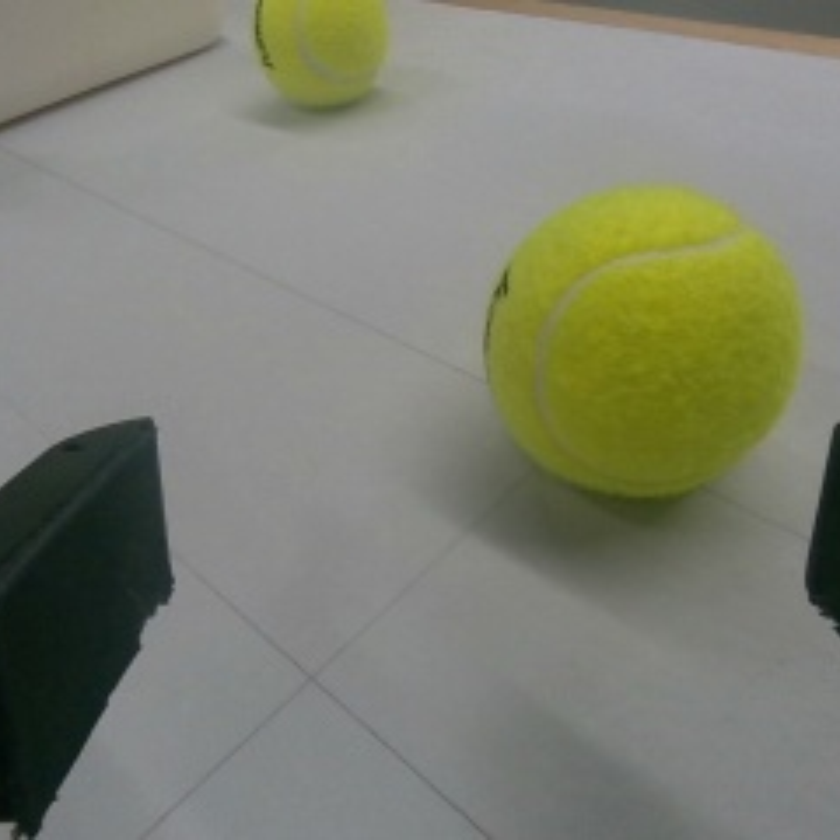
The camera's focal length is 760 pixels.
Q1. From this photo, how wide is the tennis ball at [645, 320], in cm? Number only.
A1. 6.1

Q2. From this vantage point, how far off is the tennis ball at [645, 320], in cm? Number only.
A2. 13.8

